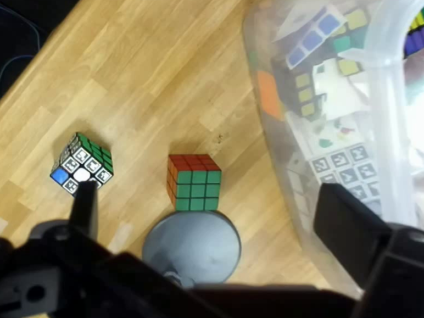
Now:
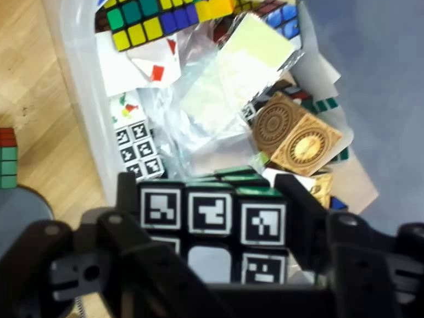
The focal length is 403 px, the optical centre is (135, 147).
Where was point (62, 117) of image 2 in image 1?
[253, 144]
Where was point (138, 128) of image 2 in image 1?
[357, 150]
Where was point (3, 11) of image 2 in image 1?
[208, 49]
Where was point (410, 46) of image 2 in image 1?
out of view
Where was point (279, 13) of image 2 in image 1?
out of view
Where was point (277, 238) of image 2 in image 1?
moved
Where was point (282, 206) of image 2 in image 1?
moved
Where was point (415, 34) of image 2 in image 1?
out of view
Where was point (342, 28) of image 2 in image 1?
out of view
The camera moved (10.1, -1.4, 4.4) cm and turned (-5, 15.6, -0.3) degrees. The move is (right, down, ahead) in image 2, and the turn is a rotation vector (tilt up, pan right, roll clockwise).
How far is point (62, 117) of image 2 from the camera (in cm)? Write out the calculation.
Match in image 1: (253, 144)
Lens distortion: small
Corrected for the turn = (253, 144) rotated by (5, -15.6, 0.3) degrees = (140, 110)
Shift in x = 140 - 62 = 78 px
Pixels from centre = 140 - 135 = 5 px
Depth = (focal length * move right - pixels from centre * move ahead) / shift = (403 * 10.1 - 5 * 4.4) / 78 = (4070.3 - 22) / 78 = 4048.3 / 78 = 51.9 cm
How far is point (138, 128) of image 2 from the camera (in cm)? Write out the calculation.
Match in image 1: (357, 150)
Lens distortion: small
Corrected for the turn = (357, 150) rotated by (5, -15.6, 0.3) degrees = (230, 117)
Shift in x = 230 - 138 = 92 px
Pixels from centre = 230 - 135 = 95 px
Depth = (focal length * move right - pixels from centre * move ahead) / shift = (403 * 10.1 - 95 * 4.4) / 92 = (4070.3 - 418) / 92 = 3652.3 / 92 = 39.7 cm
